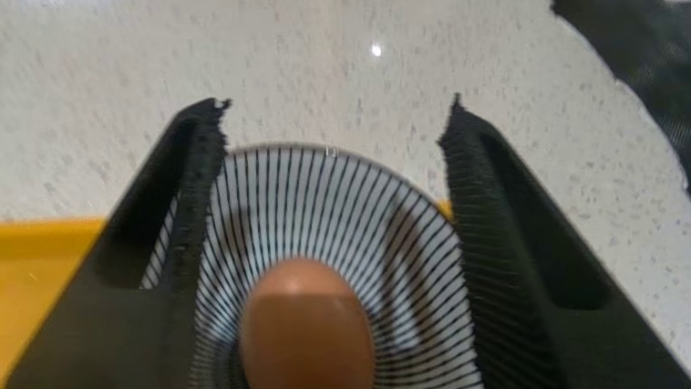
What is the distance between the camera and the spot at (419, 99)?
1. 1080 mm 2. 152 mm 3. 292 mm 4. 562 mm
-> 3
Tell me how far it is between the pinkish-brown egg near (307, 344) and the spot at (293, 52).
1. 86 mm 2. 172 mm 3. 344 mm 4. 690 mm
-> 2
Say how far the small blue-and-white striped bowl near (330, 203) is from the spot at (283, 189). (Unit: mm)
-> 15 mm
